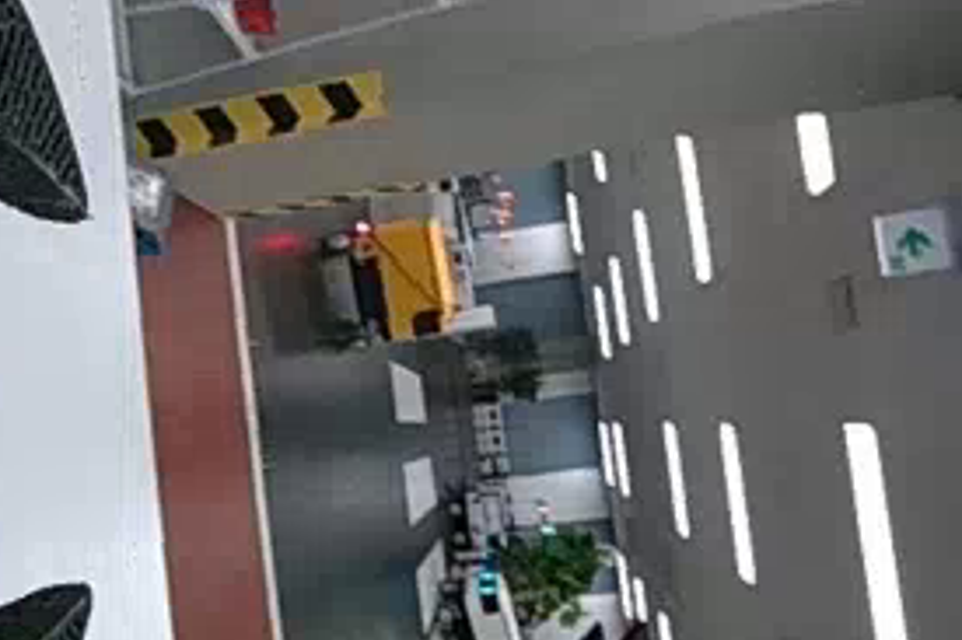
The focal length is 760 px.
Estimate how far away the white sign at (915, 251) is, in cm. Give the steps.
True span ≈ 22.7 cm
Opposite edges: (909, 212), (920, 274)
Span in pixels = √((920 − 909)² + (274 − 212)²) = 63 px
Depth = focal length × true span / span in pixels = 760 × 22.7 / 63 = 273.8 cm
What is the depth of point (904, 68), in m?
2.331
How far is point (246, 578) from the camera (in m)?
3.060
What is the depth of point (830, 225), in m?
3.755
